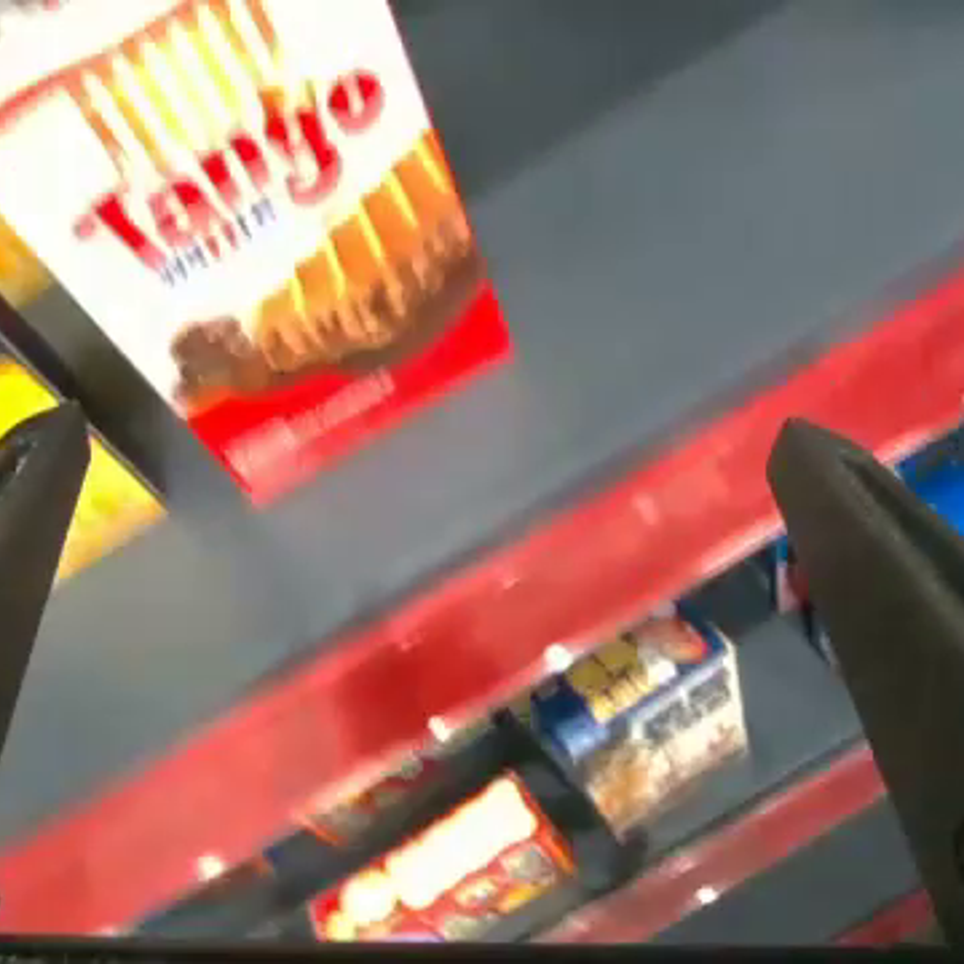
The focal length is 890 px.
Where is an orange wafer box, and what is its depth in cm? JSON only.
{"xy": [202, 151], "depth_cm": 19.1}
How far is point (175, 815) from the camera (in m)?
0.252
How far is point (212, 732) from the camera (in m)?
0.245
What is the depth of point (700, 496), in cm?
24.8
